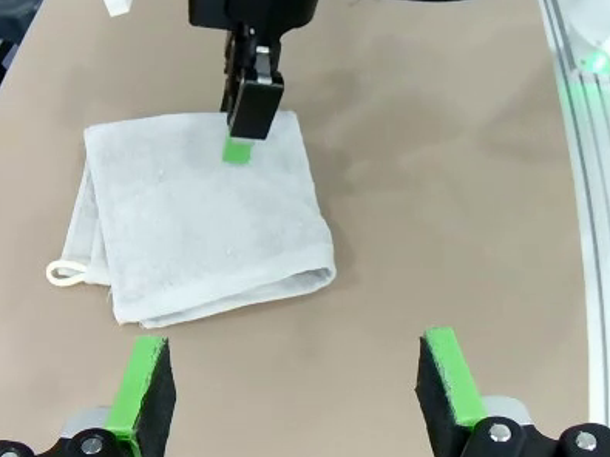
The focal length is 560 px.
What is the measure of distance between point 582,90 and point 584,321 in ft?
1.448

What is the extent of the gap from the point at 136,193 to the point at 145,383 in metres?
0.379

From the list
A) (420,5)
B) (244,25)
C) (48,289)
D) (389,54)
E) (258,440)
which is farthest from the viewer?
(420,5)

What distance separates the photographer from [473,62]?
0.571 m

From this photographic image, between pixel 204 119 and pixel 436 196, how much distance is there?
0.739 ft

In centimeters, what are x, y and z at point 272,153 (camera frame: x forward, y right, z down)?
(50.4, -2.9, -6.8)

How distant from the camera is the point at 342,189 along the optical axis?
1.628 feet

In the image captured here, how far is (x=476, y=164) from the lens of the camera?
1.695ft

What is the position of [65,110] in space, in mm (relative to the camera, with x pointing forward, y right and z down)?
(516, -238, -116)

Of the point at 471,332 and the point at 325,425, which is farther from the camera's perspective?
the point at 471,332

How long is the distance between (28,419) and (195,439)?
137mm

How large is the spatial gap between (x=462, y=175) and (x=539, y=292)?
13.0cm

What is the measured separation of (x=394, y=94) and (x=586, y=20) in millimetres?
459

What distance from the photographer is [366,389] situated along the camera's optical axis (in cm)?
42.5

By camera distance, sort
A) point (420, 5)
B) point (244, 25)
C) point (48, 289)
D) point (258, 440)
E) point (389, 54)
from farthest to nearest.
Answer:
point (420, 5) → point (389, 54) → point (48, 289) → point (258, 440) → point (244, 25)

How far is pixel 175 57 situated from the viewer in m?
0.548

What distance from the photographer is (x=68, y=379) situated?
1.349ft

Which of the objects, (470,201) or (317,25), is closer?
(470,201)

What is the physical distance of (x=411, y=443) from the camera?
1.341ft

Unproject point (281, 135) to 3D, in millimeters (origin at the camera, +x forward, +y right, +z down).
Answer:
(512, -21, -86)

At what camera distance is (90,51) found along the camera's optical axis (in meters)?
0.548

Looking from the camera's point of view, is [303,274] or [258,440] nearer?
[258,440]

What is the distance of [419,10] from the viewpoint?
0.600 m
